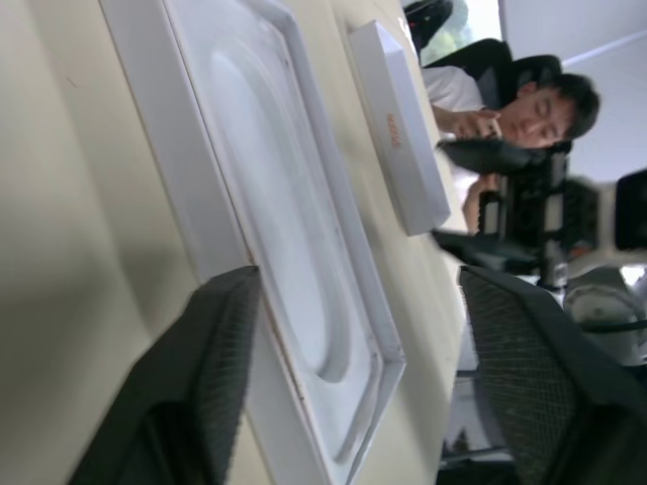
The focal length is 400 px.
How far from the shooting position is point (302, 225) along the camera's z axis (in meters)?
0.177

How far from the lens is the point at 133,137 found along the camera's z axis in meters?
0.114

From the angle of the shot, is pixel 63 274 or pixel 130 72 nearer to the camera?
pixel 63 274

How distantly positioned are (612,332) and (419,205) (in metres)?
0.176

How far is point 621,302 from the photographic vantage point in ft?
0.957

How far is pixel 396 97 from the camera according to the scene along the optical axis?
34.1 cm

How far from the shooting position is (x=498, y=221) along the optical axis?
0.246 meters

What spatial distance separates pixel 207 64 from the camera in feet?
0.462

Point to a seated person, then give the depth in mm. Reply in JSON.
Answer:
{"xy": [513, 106], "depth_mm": 1055}

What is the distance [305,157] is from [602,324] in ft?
0.865

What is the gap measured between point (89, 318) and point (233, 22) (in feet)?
0.429

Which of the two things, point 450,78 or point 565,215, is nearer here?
point 565,215

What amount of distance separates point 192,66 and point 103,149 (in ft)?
0.110

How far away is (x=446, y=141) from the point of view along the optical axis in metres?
0.214

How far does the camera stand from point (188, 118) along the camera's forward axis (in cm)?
11.1

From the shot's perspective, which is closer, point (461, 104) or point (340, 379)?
point (340, 379)

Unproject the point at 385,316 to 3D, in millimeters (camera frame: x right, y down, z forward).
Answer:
(32, 39, 210)

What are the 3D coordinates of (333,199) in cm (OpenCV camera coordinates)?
(0.5, -2.2, 20.5)
